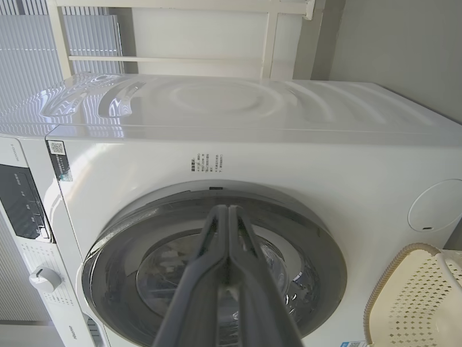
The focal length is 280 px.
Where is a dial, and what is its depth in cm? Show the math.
Location: (45, 279)
Edge pixels: (35, 269), (55, 289)
Size in pixels = sqrt((55 - 35)**2 + (289 - 269)**2) = 28 px
Physical size ~ 5.1 cm
Depth = focal length * physical size / size in pixels = 280 * 5.1 / 28 = 51.0 cm
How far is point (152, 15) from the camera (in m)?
1.04
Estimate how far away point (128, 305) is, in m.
0.53
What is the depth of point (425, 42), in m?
0.59
